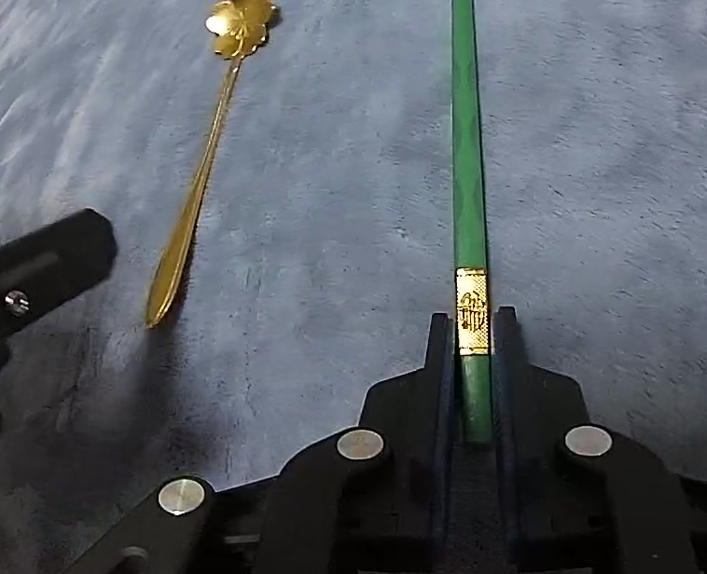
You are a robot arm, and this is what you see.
From this vantage point, how far off is the spot at pixel (282,412)?
Options: 0.282m | 0.038m | 0.145m | 0.074m
=> 0.145m
From this vantage point, how far off is the spot at pixel (267,378)?
Options: 0.149m | 0.242m | 0.391m
=> 0.149m
From this vantage point, how far off is the spot at pixel (659,482)?
Options: 0.189m | 0.109m | 0.063m
=> 0.063m
